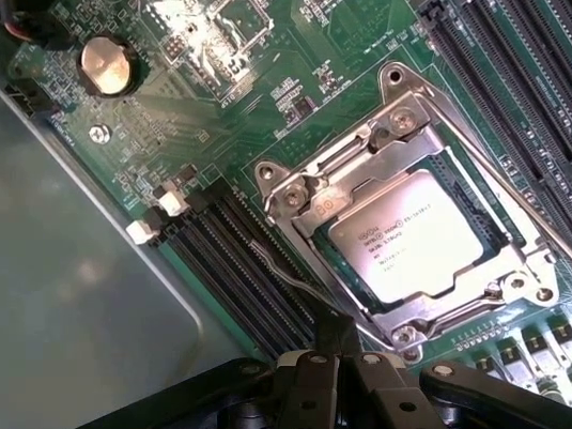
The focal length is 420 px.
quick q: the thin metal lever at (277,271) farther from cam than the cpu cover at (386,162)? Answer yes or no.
Yes

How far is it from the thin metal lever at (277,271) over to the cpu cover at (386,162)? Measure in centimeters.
They're about 6.3 cm apart.

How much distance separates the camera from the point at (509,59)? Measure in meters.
0.121 m from the camera.

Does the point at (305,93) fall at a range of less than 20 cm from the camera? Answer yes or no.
Yes

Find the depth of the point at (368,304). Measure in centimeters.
That's 16.1 cm.

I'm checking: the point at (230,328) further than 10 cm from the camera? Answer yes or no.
Yes

